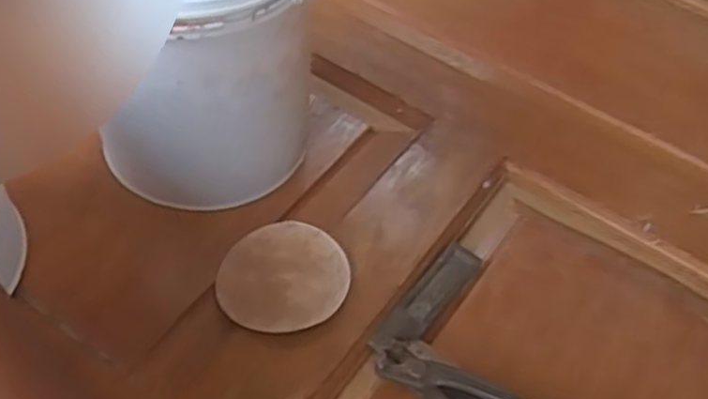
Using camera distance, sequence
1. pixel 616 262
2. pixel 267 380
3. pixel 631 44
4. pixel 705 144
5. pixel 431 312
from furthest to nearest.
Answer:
pixel 631 44 > pixel 705 144 > pixel 616 262 > pixel 431 312 > pixel 267 380

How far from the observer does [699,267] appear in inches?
22.84

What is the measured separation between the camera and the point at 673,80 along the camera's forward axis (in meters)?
0.751

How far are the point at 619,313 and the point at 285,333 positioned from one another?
254mm

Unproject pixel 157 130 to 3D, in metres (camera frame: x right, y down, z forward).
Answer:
(-0.140, -0.049, 0.515)

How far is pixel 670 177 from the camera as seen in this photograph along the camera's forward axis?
24.92 inches

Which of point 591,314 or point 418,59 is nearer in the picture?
point 591,314

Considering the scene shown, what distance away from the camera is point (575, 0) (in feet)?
2.572

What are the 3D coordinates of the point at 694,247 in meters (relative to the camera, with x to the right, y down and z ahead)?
(0.275, 0.039, 0.587)

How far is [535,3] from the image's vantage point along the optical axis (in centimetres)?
79.4

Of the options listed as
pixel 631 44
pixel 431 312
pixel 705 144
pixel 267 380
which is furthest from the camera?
pixel 631 44

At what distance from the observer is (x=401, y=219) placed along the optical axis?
0.590 m

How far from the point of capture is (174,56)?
46.0 centimetres

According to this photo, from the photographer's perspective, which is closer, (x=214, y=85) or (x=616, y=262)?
(x=214, y=85)

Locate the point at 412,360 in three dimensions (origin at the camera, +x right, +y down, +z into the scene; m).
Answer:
(0.039, 0.109, 0.489)

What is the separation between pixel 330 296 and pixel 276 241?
0.064 meters

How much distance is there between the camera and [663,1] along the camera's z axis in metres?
0.813

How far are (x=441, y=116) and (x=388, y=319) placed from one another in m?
0.212

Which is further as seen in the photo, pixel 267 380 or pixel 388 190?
pixel 388 190

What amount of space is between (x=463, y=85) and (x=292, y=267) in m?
0.257

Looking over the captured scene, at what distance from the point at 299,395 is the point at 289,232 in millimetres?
132

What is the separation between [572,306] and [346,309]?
17.3cm

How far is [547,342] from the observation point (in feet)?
1.749
